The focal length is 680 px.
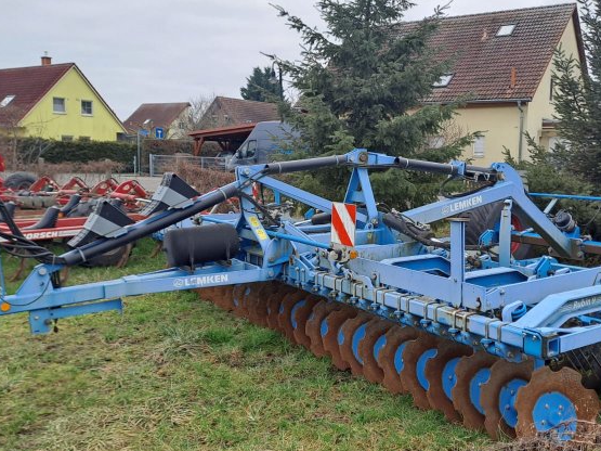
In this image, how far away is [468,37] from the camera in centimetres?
2074

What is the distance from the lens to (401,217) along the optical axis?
5179 millimetres

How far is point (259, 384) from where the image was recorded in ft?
16.0

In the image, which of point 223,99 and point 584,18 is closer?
point 584,18

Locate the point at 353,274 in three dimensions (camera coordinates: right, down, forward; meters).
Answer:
(0.37, 0.34, 4.70)

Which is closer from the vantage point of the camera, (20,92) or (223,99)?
(20,92)

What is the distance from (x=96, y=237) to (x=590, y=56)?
6896 mm

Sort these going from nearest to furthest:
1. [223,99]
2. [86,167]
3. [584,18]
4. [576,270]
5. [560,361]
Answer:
[560,361] < [576,270] < [584,18] < [86,167] < [223,99]

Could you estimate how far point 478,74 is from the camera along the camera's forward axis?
768 inches

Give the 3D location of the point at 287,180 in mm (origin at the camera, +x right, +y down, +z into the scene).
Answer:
(-200, -707, 10702)

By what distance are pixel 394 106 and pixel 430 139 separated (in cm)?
376

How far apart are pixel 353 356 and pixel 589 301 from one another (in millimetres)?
1850

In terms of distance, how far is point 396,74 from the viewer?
29.9ft

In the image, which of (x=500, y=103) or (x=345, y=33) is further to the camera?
(x=500, y=103)

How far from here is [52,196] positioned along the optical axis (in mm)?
10772

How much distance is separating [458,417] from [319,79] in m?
6.29

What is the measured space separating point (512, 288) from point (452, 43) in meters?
18.4

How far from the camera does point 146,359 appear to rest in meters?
5.50

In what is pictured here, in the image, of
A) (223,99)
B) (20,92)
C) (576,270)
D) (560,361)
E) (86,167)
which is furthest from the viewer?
(223,99)

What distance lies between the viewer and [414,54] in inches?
381

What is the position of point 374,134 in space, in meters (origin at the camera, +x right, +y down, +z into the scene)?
(1.01, -1.24, 9.23)

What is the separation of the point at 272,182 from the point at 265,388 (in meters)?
1.61

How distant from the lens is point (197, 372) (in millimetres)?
5144
